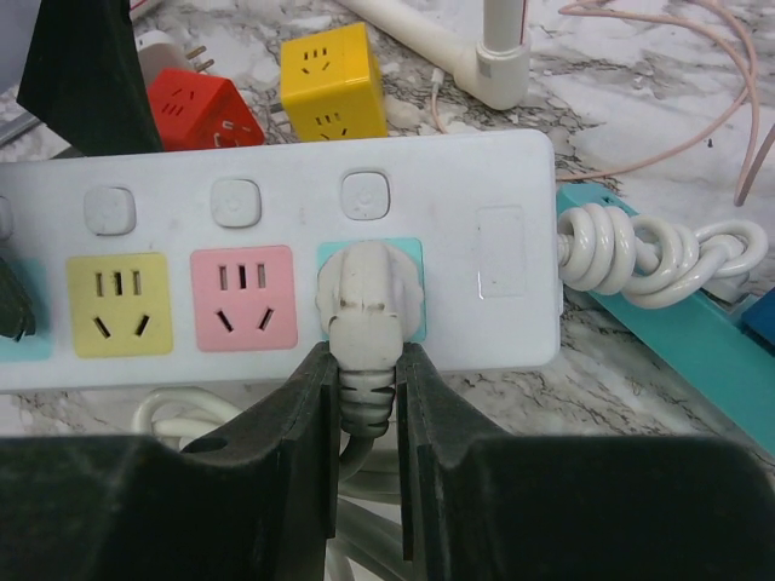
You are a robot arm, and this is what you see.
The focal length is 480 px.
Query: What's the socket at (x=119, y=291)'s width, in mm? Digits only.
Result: 33
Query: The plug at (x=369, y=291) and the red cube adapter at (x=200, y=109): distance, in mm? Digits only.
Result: 247
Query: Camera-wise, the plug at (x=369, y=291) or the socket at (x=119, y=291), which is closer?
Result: plug
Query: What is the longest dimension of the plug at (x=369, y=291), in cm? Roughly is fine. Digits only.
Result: 5
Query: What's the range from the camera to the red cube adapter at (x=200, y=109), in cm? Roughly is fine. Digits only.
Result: 31
